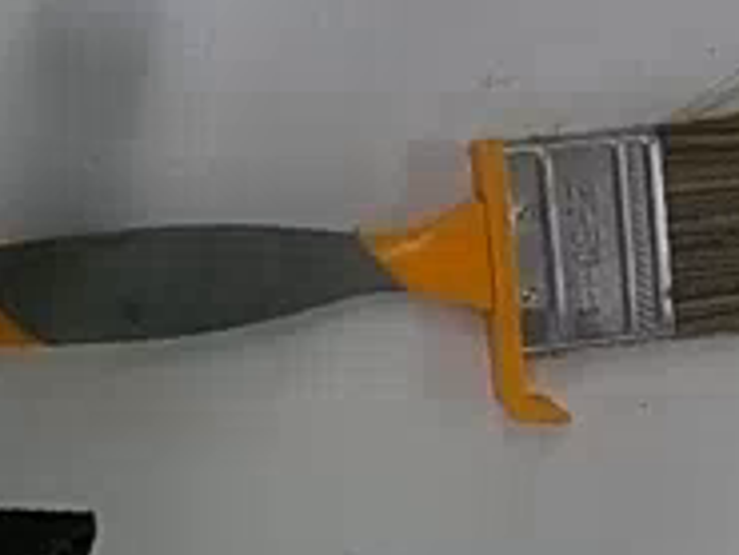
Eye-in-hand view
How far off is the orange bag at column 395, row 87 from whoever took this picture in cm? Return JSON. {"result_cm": null}
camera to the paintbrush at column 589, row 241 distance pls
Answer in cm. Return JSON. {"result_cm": 18.9}
